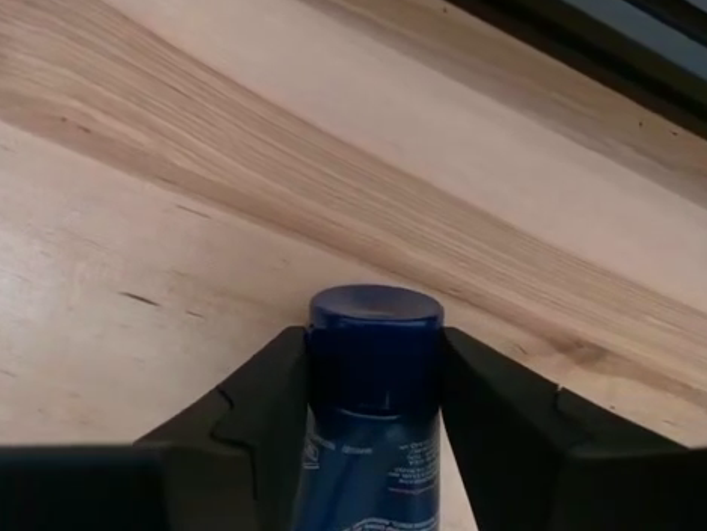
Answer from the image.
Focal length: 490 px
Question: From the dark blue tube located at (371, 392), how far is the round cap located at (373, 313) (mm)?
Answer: 15

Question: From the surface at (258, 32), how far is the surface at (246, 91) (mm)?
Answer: 13

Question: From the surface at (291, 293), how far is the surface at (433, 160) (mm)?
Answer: 47

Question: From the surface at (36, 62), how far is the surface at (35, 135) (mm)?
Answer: 15

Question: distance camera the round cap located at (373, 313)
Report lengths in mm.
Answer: 97

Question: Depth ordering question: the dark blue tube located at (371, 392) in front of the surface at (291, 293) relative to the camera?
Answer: Yes

